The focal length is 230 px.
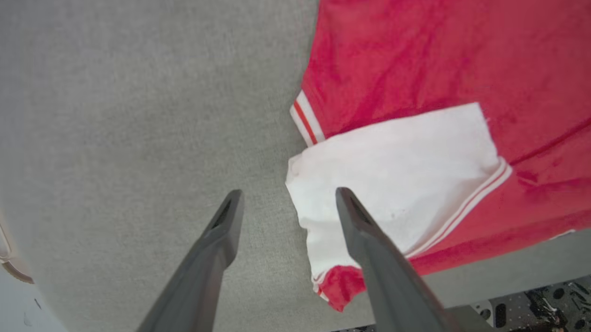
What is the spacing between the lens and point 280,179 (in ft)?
0.59

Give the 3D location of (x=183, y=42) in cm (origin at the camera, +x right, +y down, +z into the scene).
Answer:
(-8.1, -8.9, 16.7)

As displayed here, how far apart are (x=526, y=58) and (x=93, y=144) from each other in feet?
1.10

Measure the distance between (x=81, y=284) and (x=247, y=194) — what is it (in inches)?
7.96

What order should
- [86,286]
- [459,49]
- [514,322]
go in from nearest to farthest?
[459,49] → [86,286] → [514,322]

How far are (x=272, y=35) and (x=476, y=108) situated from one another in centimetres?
14.6

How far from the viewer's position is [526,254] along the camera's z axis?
198 millimetres

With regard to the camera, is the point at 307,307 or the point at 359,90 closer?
the point at 359,90

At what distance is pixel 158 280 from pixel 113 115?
0.491 feet

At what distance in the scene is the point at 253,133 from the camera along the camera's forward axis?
17.4 centimetres

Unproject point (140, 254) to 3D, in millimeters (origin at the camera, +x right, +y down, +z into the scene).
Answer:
(-139, 80, 199)

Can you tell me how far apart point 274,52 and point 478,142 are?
153 mm

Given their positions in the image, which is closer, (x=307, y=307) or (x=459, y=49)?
(x=459, y=49)

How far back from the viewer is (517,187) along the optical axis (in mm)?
167

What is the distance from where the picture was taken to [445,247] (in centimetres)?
18.0

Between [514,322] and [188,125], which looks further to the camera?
[514,322]

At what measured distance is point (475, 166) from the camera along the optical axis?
0.16 meters

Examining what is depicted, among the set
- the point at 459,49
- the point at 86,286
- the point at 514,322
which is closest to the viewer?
the point at 459,49

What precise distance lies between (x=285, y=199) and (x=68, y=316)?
27.8cm

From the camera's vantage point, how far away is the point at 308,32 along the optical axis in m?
0.16

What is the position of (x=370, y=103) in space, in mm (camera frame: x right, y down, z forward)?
(53, -44, 163)

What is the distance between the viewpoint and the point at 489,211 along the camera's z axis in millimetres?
170

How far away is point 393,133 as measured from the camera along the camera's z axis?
157mm
